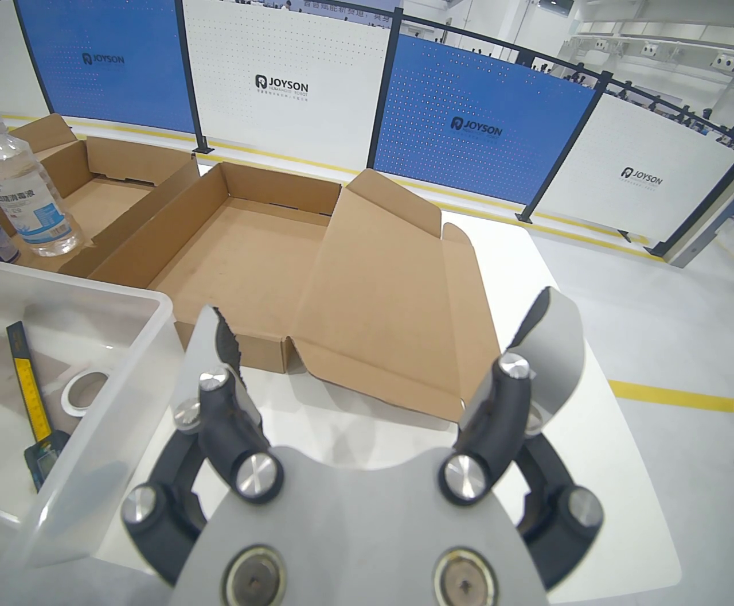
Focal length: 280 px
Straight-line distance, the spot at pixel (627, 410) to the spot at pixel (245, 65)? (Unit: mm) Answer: In the real scene, the spot at pixel (627, 410) and the spot at pixel (245, 65) are separated by 3156 mm, point to point.
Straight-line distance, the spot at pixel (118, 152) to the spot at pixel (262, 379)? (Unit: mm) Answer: In the real scene, the spot at pixel (118, 152) and the spot at pixel (262, 379) are separated by 498 mm, point to point.
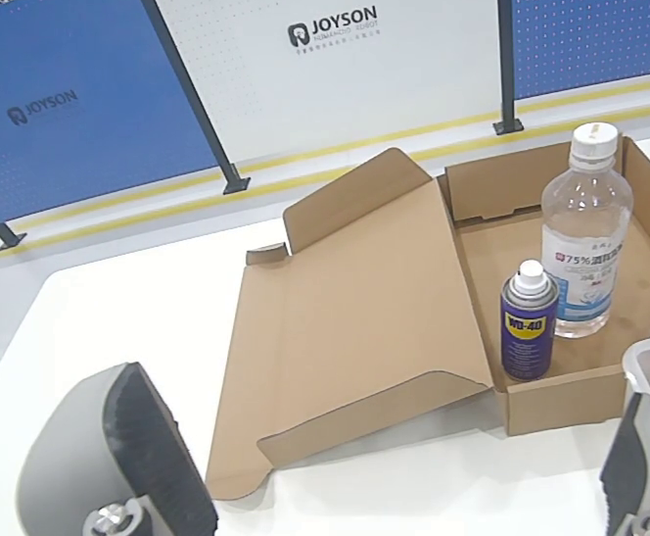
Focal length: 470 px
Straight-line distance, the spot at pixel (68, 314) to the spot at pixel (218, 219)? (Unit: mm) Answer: In the real scene, the spot at pixel (68, 314) and the spot at pixel (218, 219) are separated by 1874 mm, point to point.
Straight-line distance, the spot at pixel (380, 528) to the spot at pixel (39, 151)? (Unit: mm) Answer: In the real scene, the spot at pixel (380, 528) and the spot at pixel (39, 151) are separated by 3069 mm, point to point.
